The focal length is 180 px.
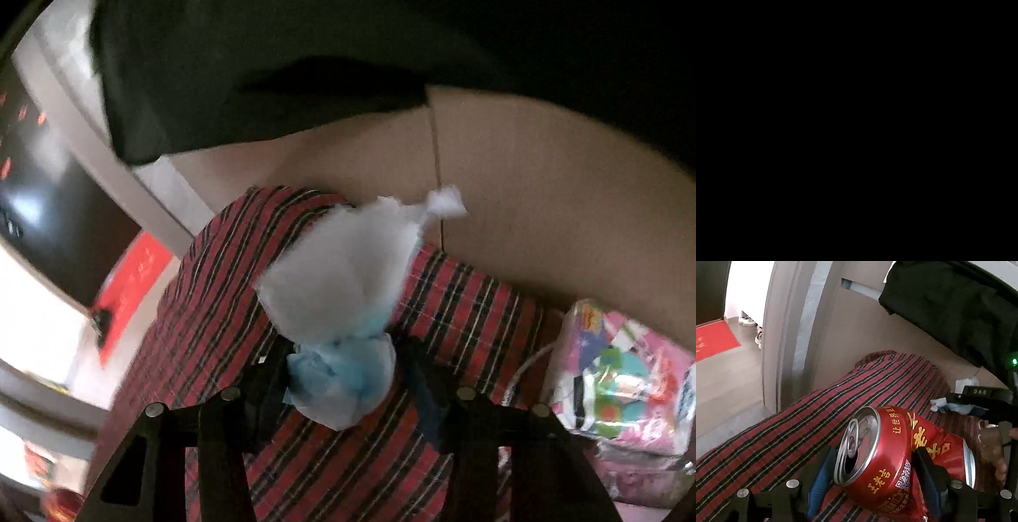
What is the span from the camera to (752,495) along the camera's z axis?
0.213 feet

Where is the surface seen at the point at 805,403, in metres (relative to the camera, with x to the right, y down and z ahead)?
(-0.063, 0.014, 0.207)

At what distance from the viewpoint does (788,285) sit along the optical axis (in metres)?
0.42

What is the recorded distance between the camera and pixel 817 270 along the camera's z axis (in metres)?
0.42

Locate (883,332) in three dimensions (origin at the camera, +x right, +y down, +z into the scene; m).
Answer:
(0.066, -0.153, 0.433)

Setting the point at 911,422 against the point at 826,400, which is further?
the point at 826,400

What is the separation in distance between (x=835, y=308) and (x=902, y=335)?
0.757 ft

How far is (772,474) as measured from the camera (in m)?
0.13

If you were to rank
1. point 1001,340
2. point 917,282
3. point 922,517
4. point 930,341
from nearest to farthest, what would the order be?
point 922,517, point 1001,340, point 917,282, point 930,341

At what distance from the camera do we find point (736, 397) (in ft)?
2.58

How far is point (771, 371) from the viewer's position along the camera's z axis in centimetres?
60.9

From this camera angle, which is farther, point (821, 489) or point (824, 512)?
point (824, 512)

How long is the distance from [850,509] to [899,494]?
6.5 centimetres

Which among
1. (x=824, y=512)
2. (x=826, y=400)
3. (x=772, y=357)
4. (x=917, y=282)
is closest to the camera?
(x=824, y=512)

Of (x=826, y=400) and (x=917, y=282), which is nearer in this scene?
(x=826, y=400)

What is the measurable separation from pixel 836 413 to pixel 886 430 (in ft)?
0.39

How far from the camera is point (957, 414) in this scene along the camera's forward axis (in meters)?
0.30

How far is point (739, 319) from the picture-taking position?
136.1 cm

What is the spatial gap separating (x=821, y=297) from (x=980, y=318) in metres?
0.47

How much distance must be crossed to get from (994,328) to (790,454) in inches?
15.48

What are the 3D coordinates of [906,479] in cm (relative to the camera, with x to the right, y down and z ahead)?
(2.8, 5.2, 9.2)

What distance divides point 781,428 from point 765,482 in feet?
0.20

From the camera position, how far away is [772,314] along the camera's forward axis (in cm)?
50.2
